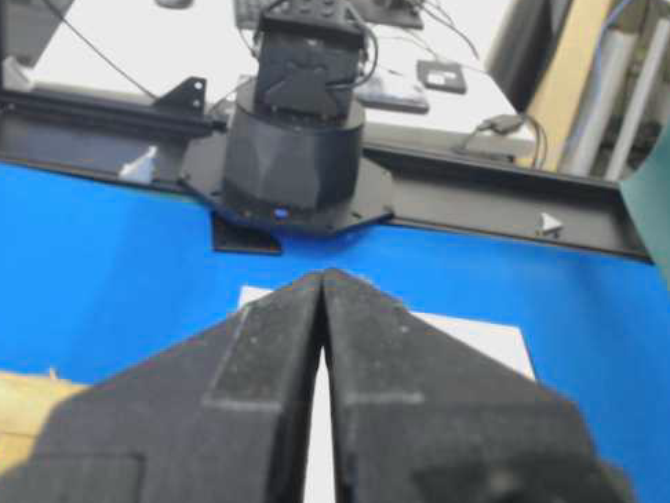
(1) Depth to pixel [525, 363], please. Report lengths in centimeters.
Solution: 64.4 centimeters
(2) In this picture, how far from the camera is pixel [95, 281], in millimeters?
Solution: 645 millimeters
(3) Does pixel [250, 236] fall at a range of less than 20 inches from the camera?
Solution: nope
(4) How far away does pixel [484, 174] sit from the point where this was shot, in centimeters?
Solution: 93.0 centimeters
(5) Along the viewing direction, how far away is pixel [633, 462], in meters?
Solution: 0.571 meters
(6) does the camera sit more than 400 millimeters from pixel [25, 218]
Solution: yep
